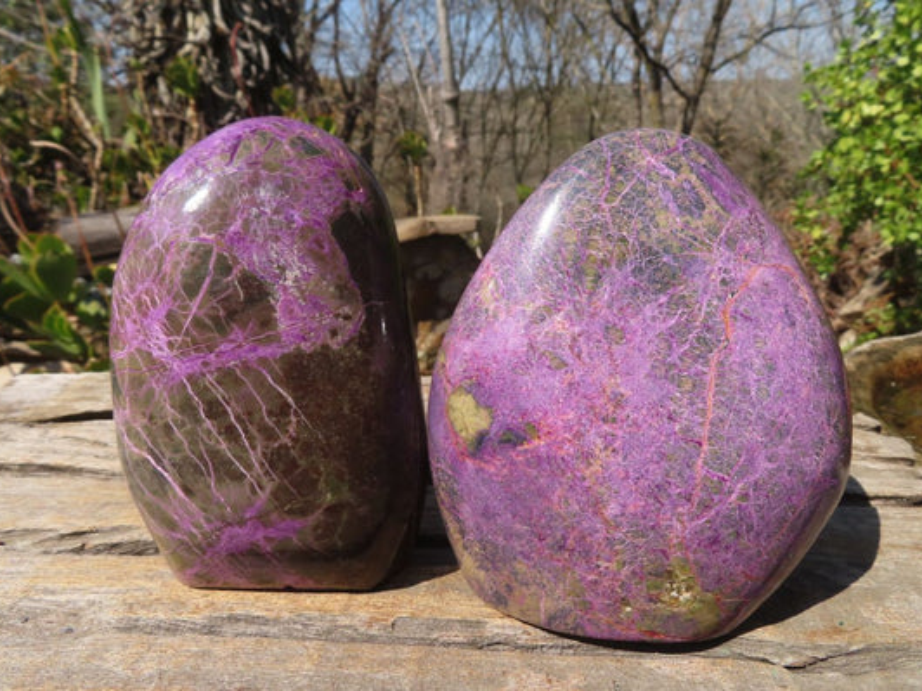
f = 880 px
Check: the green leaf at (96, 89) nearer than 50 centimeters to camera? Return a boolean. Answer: false
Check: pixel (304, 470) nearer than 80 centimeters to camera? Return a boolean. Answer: true
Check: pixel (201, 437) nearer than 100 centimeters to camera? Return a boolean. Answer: true
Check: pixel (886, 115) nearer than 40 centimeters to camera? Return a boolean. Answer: false
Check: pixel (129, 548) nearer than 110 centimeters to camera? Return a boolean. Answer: true
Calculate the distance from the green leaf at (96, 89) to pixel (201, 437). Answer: approximately 36.0 inches
